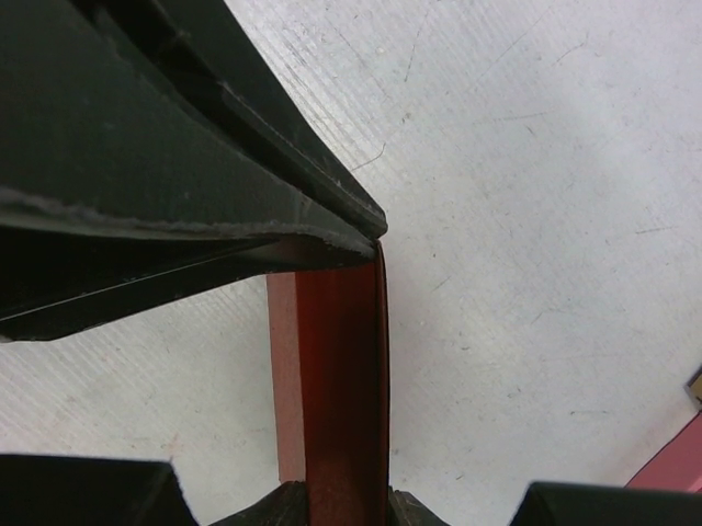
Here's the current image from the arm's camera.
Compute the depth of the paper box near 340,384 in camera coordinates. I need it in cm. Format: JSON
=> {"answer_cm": 12.1}
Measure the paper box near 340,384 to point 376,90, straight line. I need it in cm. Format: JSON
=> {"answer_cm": 11.9}
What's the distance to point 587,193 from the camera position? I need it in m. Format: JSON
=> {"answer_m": 0.197}
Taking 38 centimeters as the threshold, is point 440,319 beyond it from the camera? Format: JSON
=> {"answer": false}
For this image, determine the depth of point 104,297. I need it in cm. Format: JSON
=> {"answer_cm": 7.8}
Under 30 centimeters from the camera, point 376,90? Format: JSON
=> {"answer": true}
